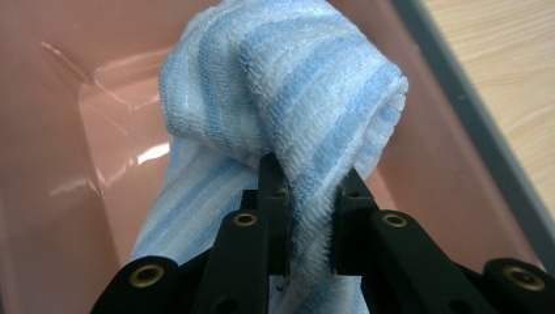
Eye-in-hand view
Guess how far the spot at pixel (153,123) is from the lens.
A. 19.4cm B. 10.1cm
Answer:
A
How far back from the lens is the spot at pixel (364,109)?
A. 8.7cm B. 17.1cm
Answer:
A
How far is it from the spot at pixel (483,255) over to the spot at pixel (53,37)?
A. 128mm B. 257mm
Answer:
B
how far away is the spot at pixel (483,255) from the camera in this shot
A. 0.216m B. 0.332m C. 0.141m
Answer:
C
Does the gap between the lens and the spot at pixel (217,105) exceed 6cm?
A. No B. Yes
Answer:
B
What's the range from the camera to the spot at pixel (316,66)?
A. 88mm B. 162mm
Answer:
A
